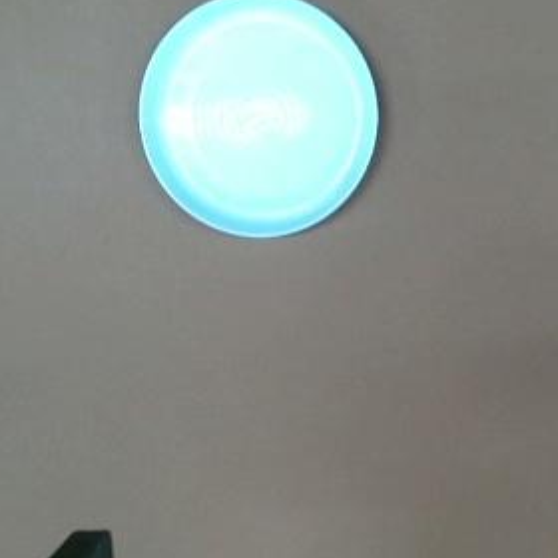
Input: Wider than 0.3 metres? I mean the blue plate.
Output: no
Input: Range to the blue plate in m? Leave out the unit.
Output: 0.602
